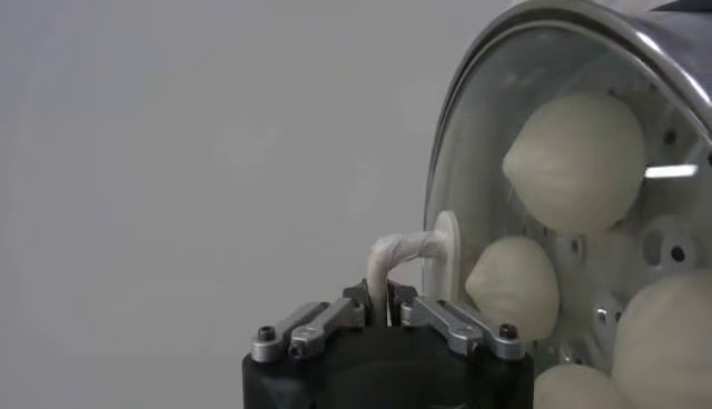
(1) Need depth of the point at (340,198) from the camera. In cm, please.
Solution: Approx. 54.7 cm
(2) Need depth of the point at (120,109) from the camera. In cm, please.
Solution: Approx. 50.6 cm
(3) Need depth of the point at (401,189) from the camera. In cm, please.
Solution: Approx. 55.4 cm
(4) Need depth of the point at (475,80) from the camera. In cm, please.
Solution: Approx. 21.9 cm
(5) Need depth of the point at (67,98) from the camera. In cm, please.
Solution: Approx. 49.7 cm
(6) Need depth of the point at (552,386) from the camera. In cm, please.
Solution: Approx. 20.2 cm
